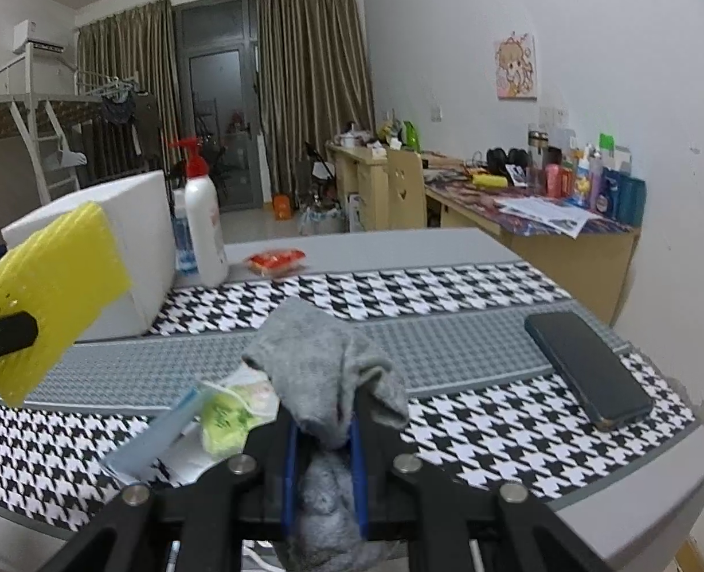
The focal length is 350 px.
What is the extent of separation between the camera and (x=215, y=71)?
3.20 meters

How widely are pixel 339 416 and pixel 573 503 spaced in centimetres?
19.3

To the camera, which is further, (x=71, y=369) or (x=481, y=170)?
(x=481, y=170)

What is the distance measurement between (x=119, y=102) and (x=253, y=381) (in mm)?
3140

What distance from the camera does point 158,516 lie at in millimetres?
56

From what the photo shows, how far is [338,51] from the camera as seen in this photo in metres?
3.22

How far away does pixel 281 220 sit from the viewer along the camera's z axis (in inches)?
134.58

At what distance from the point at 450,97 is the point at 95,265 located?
2.19 meters

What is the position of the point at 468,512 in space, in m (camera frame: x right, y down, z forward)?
(0.027, 0.049, 0.062)

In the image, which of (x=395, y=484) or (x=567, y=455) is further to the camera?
(x=567, y=455)

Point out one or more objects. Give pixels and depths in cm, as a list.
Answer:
- dark phone (586, 368): 26.0 cm
- grey sock (322, 368): 10.4 cm
- green packet (224, 418): 20.8 cm
- face mask (162, 432): 17.8 cm

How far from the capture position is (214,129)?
11.447ft

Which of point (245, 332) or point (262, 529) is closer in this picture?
point (262, 529)

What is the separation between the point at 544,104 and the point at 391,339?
4.372 feet

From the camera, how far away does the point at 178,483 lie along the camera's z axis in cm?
18.3

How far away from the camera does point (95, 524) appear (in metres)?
0.04

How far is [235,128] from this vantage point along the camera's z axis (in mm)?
3535

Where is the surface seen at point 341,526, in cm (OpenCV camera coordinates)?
(-0.2, 6.5, 7.9)
